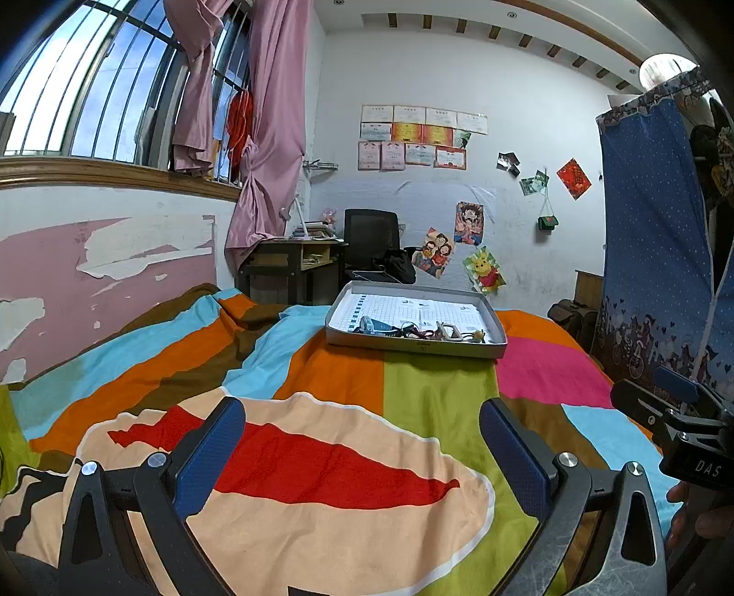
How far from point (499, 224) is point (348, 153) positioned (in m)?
1.452

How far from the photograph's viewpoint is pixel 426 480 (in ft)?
0.941

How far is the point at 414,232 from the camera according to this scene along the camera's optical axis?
7.474 feet

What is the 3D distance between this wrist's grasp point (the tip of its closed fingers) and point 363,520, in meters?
0.190

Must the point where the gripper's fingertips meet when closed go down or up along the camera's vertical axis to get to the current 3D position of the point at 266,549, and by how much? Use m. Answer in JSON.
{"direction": "down", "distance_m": 0.170}

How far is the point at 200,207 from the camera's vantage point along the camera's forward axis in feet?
3.307

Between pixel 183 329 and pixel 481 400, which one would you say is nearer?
pixel 481 400

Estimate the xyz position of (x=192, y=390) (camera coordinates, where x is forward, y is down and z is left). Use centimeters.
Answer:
(50.4, 14.9, 35.8)

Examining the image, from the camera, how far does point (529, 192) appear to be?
6.582 ft

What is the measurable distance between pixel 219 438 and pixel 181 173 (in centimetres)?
117.2

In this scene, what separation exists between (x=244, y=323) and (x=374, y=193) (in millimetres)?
1800

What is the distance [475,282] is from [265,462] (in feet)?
7.667

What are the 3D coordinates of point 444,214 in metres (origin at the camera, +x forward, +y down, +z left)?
(2.198, -0.881, -0.686)

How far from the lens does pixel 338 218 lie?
7.610 feet

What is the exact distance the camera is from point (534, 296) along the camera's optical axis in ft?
7.287

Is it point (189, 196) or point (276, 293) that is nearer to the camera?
point (189, 196)

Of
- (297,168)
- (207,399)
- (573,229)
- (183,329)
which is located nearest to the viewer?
(207,399)

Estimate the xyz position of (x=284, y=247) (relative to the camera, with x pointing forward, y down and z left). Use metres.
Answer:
(1.293, -0.344, 0.377)

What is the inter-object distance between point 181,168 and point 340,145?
5.764 feet

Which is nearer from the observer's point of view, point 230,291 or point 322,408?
point 322,408

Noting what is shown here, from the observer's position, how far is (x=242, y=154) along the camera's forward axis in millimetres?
1249

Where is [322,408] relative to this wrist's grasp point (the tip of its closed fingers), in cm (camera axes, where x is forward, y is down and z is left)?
(26.2, 9.4, 5.8)

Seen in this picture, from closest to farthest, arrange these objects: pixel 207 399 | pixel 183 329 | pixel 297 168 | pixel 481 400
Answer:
pixel 207 399, pixel 481 400, pixel 183 329, pixel 297 168

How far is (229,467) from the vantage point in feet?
0.870

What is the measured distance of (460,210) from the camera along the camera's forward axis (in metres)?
2.164

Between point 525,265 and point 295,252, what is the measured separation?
197.2 centimetres

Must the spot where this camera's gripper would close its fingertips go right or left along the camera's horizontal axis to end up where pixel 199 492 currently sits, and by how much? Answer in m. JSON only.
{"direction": "left", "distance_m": 0.051}
